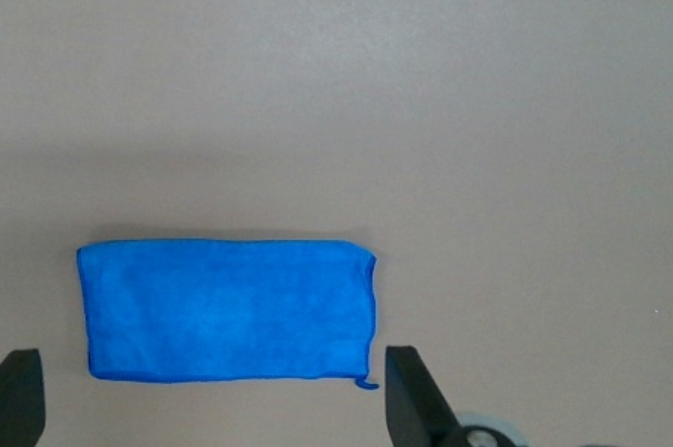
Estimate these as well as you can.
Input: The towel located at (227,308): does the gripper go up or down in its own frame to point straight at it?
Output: down
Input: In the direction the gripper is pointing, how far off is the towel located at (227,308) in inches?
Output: 16.3 inches
